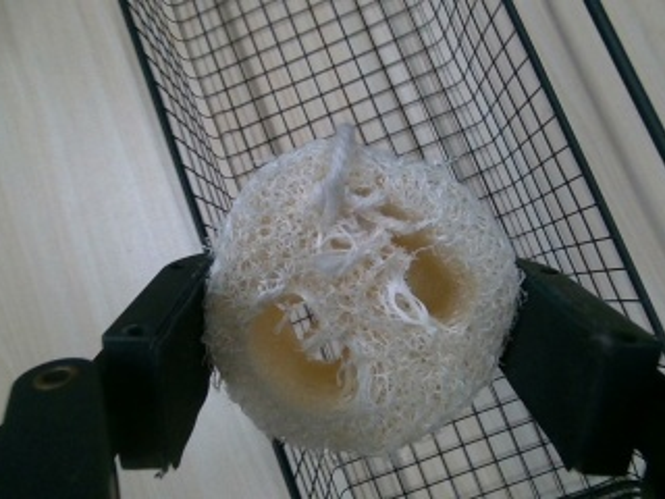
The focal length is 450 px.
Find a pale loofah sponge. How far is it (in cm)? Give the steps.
Location: (362, 246)
Opposite edges: (214, 242), (496, 359)
Apparent size = sqrt((496 - 214)**2 + (359 - 242)**2) = 305 px
Actual size ~ 5.2 cm
Depth = focal length * actual size / apparent size = 450 * 5.2 / 305 = 7.7 cm
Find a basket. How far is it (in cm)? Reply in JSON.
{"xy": [420, 69], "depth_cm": 25.5}
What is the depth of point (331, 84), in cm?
26.0
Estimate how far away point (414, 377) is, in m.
0.072
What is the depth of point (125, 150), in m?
0.273
